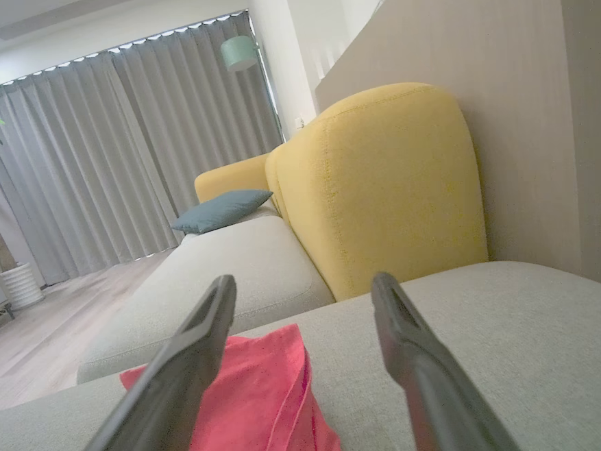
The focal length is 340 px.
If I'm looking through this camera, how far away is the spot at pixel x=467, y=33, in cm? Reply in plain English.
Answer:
The camera is separated from the spot at pixel x=467, y=33 by 60.5 cm.
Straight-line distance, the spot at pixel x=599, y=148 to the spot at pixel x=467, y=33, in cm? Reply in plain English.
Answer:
Straight-line distance, the spot at pixel x=599, y=148 to the spot at pixel x=467, y=33: 29.3 cm.
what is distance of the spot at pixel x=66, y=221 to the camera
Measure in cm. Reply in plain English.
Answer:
The spot at pixel x=66, y=221 lies at roughly 368.1 cm from the camera.
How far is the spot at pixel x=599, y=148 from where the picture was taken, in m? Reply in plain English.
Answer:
The distance from the camera to the spot at pixel x=599, y=148 is 0.462 m.
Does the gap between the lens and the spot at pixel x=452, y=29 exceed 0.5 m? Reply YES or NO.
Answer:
YES
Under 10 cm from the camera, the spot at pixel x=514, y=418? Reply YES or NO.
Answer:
NO
